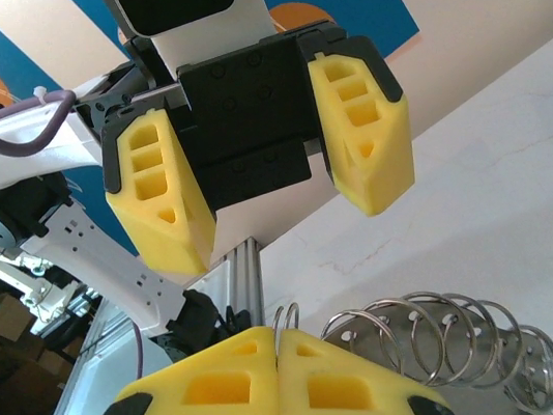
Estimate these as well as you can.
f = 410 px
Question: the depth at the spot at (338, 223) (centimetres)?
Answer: That's 70.0 cm.

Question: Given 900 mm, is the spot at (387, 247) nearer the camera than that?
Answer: Yes.

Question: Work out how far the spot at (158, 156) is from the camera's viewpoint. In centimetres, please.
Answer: Roughly 14.4 cm from the viewpoint.

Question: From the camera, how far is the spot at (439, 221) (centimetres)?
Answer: 54.6 cm.

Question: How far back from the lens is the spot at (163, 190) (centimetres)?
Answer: 13.8 cm or so.

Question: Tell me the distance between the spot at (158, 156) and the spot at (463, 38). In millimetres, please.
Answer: approx 731 mm

